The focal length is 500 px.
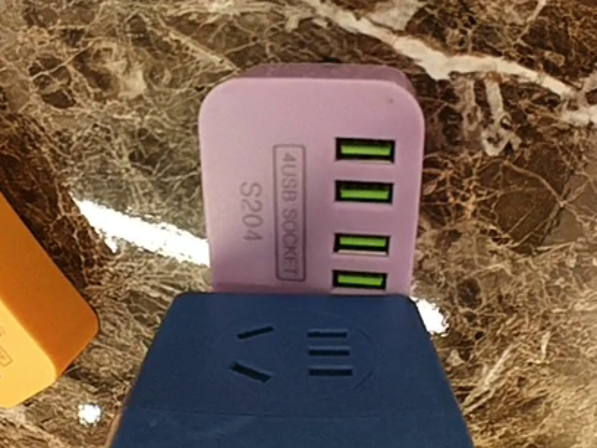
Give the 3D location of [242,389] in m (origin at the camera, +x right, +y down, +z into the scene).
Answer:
(-0.009, 0.028, 0.083)

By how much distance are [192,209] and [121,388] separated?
8.8cm

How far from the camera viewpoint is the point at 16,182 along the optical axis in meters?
0.156

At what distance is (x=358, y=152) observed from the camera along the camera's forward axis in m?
0.105

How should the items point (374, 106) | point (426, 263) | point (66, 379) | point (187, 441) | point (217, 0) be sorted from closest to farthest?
point (187, 441), point (374, 106), point (217, 0), point (426, 263), point (66, 379)

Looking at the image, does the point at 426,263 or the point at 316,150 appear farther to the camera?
the point at 426,263

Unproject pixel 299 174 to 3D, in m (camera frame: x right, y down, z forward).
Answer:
(0.000, -0.011, 0.109)

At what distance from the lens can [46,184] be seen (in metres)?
0.154

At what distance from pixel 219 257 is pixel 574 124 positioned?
10.1cm

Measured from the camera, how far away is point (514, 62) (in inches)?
4.68

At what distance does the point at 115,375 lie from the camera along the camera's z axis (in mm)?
183

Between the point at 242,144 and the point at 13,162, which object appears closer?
the point at 242,144

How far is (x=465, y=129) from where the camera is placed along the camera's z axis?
128 mm

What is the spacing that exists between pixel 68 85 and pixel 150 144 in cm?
3.3

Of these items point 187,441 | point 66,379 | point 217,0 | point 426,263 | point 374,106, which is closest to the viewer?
point 187,441

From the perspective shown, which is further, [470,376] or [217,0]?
[470,376]

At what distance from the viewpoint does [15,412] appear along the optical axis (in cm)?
20.8

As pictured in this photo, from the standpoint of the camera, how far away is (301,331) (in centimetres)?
10.1

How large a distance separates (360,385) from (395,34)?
0.086 metres

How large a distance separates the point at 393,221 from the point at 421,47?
0.154ft

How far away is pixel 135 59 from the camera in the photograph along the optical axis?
0.438 ft

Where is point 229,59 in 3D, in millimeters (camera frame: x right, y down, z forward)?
(-19, -44, 130)

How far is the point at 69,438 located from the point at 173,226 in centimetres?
13.4
